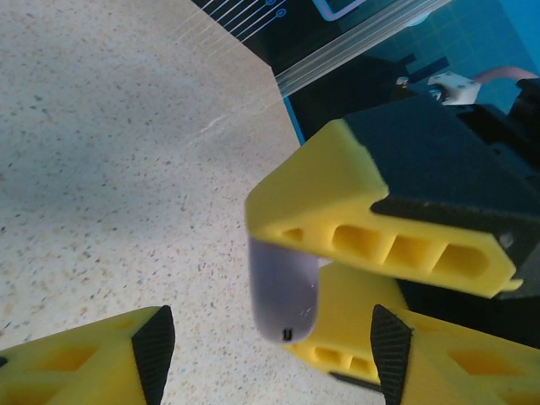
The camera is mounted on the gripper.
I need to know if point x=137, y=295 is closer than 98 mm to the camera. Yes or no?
no
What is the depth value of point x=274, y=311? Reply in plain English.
It's 94 mm away.
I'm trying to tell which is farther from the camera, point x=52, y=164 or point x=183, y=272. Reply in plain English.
I think point x=183, y=272.
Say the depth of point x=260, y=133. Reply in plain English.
515 mm, roughly.
